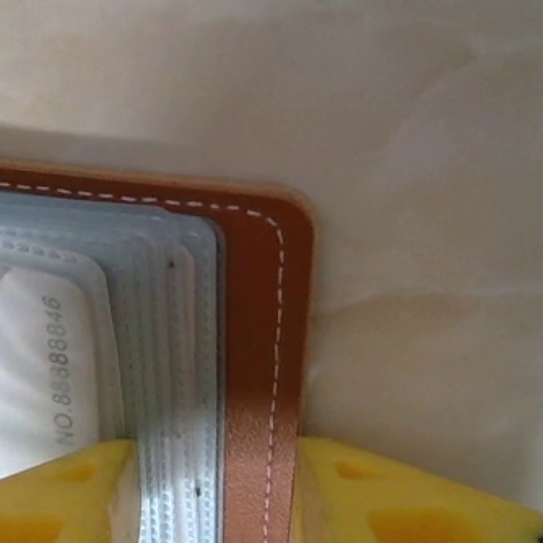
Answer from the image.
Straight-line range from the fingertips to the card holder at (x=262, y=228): 4 centimeters.
